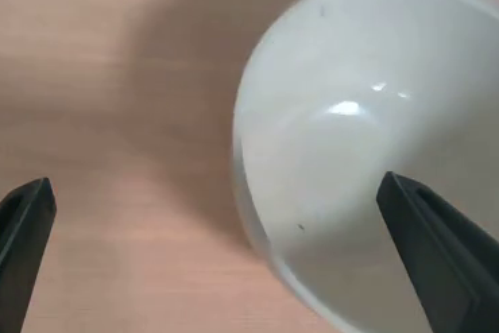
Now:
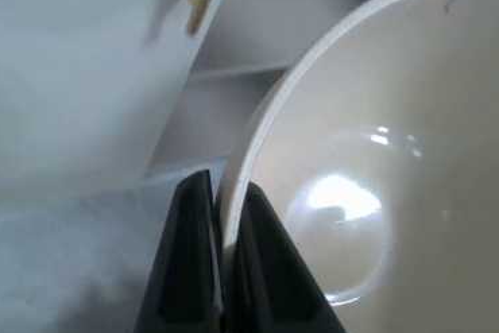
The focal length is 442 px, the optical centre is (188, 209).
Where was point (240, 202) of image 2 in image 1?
moved
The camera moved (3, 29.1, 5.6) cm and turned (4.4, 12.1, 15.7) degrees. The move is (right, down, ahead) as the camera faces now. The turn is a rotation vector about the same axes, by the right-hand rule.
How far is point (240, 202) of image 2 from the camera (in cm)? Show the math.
In image 1: it moved, so can't triangulate
Depth by eye ≈ 9.7 cm
